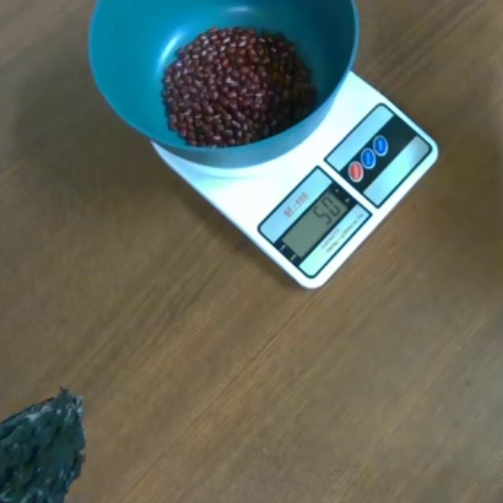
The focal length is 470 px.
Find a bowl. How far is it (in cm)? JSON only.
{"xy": [141, 29], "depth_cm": 33.1}
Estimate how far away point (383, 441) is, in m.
0.326
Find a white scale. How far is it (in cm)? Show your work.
Pixel: (309, 202)
Endpoints: (232, 221), (361, 80)
Size in the image = sqrt((361 - 232)^2 + (221 - 80)^2) = 191 px
Physical size: about 15.2 cm
Distance = focal length * physical size / size in the image = 470 * 15.2 / 191 = 37.4 cm
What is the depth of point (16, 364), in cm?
34.2
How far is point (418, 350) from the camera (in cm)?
34.1
